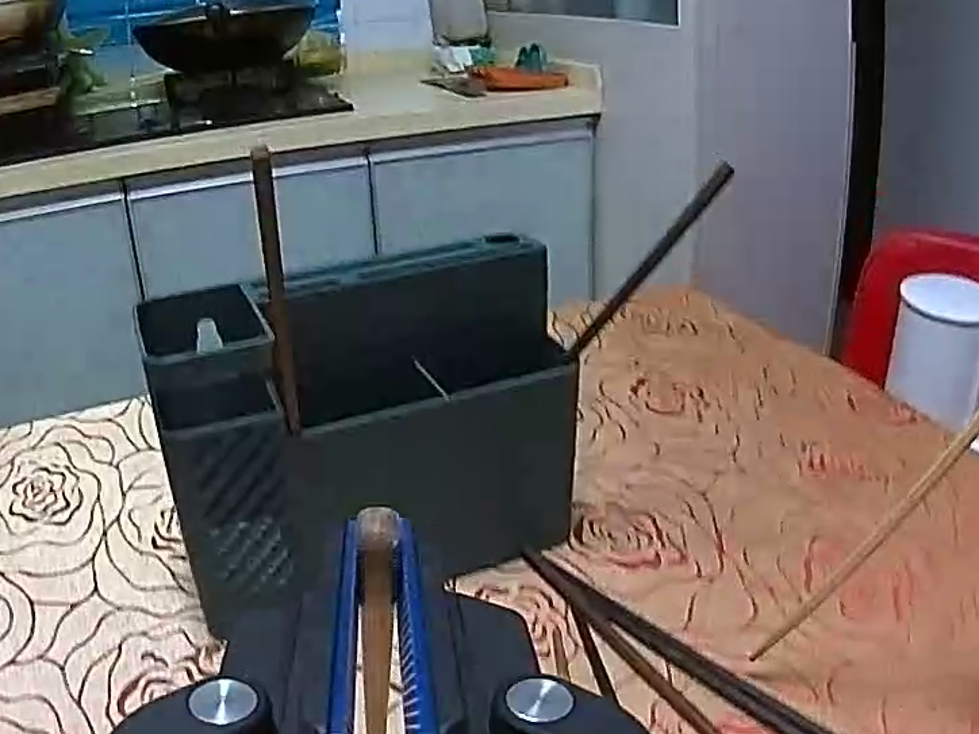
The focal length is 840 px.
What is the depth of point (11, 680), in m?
0.381
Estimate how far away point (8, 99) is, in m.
1.187
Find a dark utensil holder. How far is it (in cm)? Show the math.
Location: (483, 431)
Edges: (167, 473), (576, 373)
Size in the image = sqrt((576 - 167)**2 + (473 - 373)**2) = 421 px
Real size ~ 20.3 cm
Depth = focal length * real size / size in the image = 840 * 20.3 / 421 = 40.5 cm
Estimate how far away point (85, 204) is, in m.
1.156
